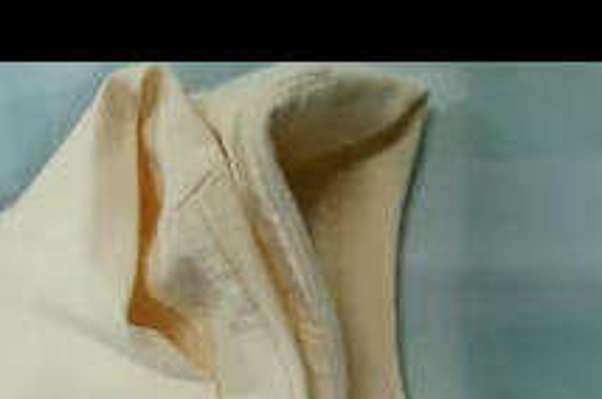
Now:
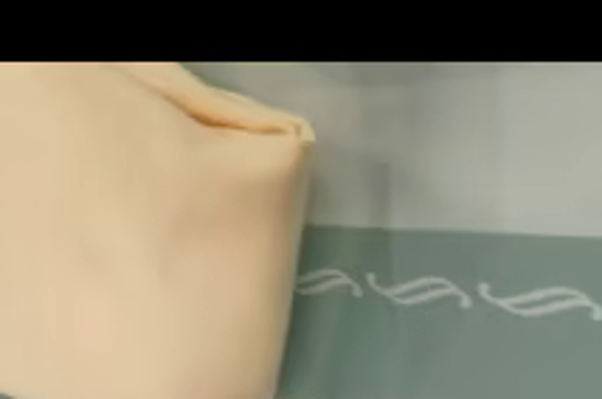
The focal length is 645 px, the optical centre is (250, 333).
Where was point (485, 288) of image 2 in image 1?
out of view
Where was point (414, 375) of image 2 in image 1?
out of view
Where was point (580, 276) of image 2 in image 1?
out of view
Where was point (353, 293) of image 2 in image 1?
out of view
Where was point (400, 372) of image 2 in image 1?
out of view
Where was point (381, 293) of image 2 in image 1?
out of view
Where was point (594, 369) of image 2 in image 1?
out of view
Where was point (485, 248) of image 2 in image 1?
out of view
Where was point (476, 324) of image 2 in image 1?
out of view
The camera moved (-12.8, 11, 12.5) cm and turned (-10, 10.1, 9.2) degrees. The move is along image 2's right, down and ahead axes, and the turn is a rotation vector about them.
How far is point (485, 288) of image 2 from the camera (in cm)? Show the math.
Match in image 1: out of view, so can't triangulate
Depth ≈ 18.5 cm
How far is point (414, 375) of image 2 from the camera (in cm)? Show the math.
Match in image 1: out of view, so can't triangulate
Depth ≈ 21.0 cm
